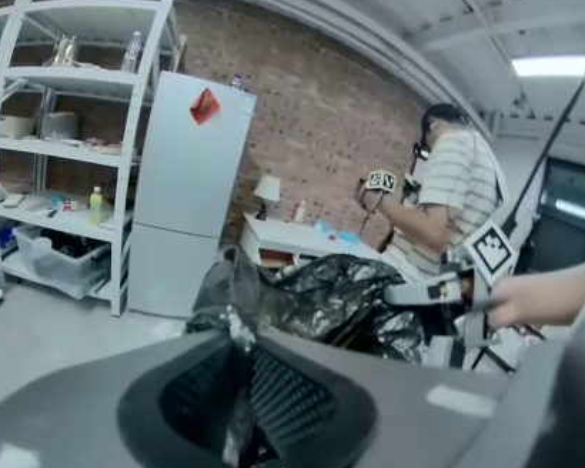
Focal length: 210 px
### Can you see whether pixel (x=323, y=104) or pixel (x=113, y=274) is farther from the camera?
pixel (x=323, y=104)

### Can you see whether pixel (x=296, y=223) or pixel (x=257, y=129) is farther from the camera?
pixel (x=296, y=223)

### Can you see whether pixel (x=70, y=82) or pixel (x=43, y=161) is farther from the camera?
pixel (x=43, y=161)

### If you measured straight from pixel (x=113, y=274) to pixel (x=43, y=161) with a ruler, what would you get, in mm? A rough figure will do. Just the number.
1201

